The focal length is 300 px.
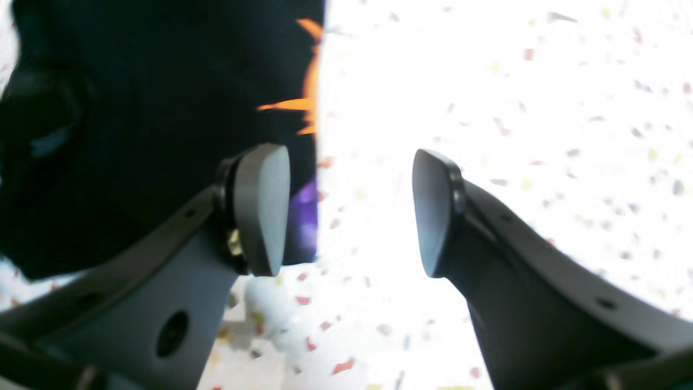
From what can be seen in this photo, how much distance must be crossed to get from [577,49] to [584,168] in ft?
0.291

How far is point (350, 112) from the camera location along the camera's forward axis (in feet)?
0.730

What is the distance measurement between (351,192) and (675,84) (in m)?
0.260

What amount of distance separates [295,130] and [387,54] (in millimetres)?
89

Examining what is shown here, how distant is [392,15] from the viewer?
0.219 meters

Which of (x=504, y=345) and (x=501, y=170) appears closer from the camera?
(x=504, y=345)

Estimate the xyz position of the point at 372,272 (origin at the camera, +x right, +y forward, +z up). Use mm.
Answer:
(20, 229, -60)

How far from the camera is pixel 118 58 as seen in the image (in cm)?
21.4

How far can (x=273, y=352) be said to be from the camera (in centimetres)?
23.2

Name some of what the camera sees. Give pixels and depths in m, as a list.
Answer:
- cloth (136, 109): 0.217 m

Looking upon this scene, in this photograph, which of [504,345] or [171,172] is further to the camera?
[171,172]

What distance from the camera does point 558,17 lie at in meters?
0.218

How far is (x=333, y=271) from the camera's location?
0.229 metres

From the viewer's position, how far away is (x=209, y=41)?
21.6 centimetres

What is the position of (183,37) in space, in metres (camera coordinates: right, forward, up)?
(-0.119, 0.215, 0.115)

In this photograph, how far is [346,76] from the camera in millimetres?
221

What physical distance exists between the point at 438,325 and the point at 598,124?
195 mm
